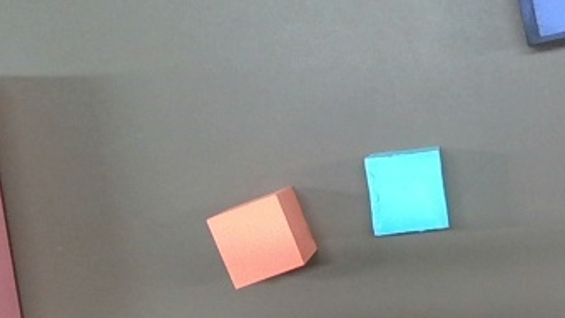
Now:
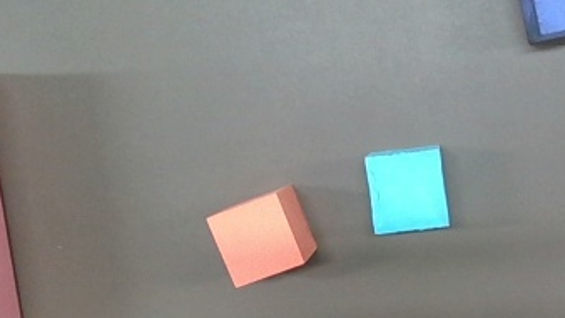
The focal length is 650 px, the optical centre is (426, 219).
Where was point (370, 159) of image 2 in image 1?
[369, 161]
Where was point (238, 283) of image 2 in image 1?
[238, 285]
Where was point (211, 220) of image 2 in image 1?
[211, 221]
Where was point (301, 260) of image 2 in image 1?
[301, 261]
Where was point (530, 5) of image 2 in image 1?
[529, 7]
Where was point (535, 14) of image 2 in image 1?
[534, 15]
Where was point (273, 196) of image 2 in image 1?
[273, 198]
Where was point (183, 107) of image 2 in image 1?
[183, 109]
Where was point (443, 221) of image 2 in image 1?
[443, 222]
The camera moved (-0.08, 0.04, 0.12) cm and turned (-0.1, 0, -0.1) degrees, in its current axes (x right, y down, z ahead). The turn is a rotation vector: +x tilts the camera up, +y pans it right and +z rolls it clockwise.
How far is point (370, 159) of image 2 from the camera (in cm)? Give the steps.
Same point in image 1: (369, 161)
Lens distortion: small
Corrected for the turn = (369, 161) rotated by (0.1, 0, 0.1) degrees = (369, 160)
Shift in x = 369 − 370 = -1 px, too small to triangulate
Depth by eye ≈ 49.2 cm
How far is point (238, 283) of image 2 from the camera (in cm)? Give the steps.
Same point in image 1: (238, 285)
Lens distortion: small
Corrected for the turn = (238, 285) rotated by (0.1, 0, 0.1) degrees = (238, 284)
Shift in y = 284 − 283 = 1 px, too small to triangulate
Depth by eye ≈ 50.6 cm
